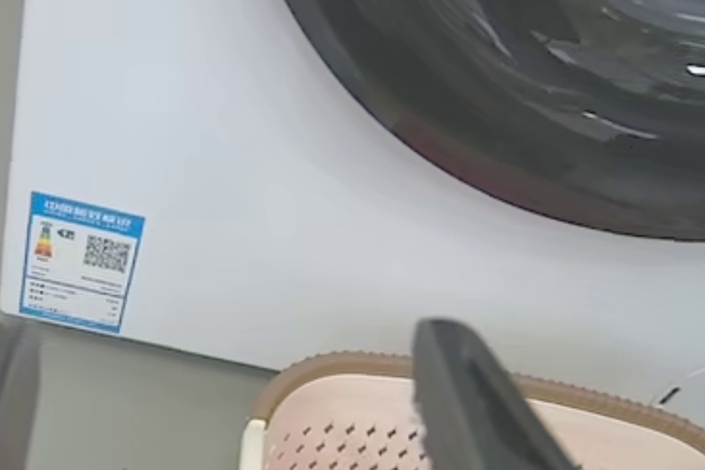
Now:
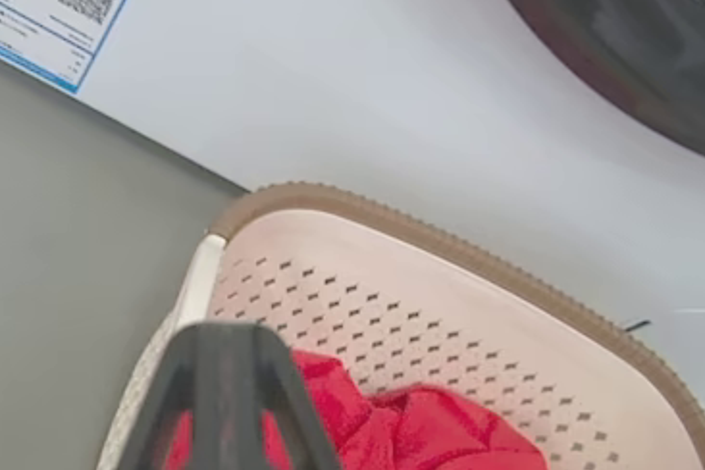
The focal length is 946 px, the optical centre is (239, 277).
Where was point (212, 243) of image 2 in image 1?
[255, 426]
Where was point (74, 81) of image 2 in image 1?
[114, 323]
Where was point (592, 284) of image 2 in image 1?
[611, 370]
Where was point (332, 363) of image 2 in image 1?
out of view
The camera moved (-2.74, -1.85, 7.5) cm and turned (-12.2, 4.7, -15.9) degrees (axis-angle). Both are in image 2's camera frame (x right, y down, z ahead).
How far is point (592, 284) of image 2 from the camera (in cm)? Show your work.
Same point in image 1: (611, 370)
Lens distortion: small
Without the rotation = (611, 370) rotated by (12.2, -4.7, 15.9) degrees = (511, 255)
Parallax in x = 511 - 592 = -81 px
Pixels from centre = 511 - 239 = 272 px
Depth = (focal length * move right - pixels from centre * move ahead) / parallax = (946 * (-2.74) - 272 * 7.5) / (-81) = (-2592.04 - 2040) / (-81) = -4632.04 / (-81) = 57.2 cm
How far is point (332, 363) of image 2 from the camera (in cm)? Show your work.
Same point in image 1: out of view, so can't triangulate
Depth ~ 54.6 cm
